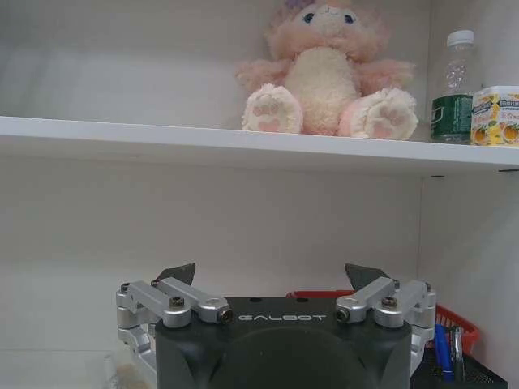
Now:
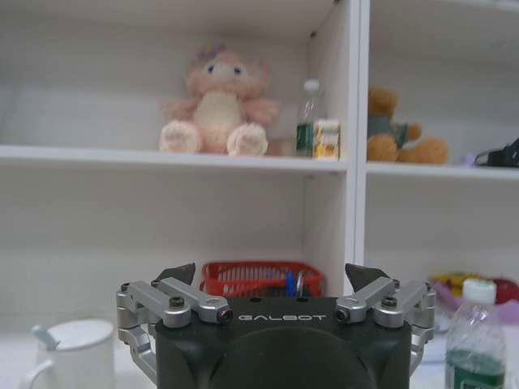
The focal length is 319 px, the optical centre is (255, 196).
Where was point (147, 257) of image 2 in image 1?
[207, 281]
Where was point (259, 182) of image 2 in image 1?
[361, 183]
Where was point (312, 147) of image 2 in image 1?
[470, 131]
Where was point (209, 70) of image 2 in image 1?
[306, 19]
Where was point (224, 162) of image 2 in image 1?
[354, 149]
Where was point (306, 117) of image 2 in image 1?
[453, 87]
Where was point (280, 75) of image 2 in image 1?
[393, 36]
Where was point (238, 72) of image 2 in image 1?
[350, 20]
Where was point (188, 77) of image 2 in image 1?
[273, 33]
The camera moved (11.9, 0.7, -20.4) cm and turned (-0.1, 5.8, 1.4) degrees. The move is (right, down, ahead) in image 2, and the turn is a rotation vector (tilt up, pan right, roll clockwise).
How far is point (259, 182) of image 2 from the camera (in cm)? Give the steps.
Match in image 1: (361, 183)
Lens distortion: small
With the camera's turn undone = (361, 183) rotated by (0.1, -5.8, -1.4) degrees = (326, 181)
Shift in x = 326 - 259 = 67 px
Pixels from centre = 326 - 255 = 71 px
Depth = (focal length * move right - pixels from centre * move ahead) / shift = (319 * 11.9 - 71 * (-20.4)) / 67 = (3796.1 - (-1448.4)) / 67 = 5244.5 / 67 = 78.3 cm
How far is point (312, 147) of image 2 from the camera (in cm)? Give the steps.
Match in image 1: (470, 131)
Lens distortion: small
With the camera's turn undone = (470, 131) rotated by (0.1, -5.8, -1.4) degrees = (424, 130)
Shift in x = 424 - 312 = 112 px
Pixels from centre = 424 - 255 = 169 px
Depth = (focal length * move right - pixels from centre * move ahead) / shift = (319 * 11.9 - 169 * (-20.4)) / 112 = (3796.1 - (-3447.6)) / 112 = 7243.7 / 112 = 64.7 cm
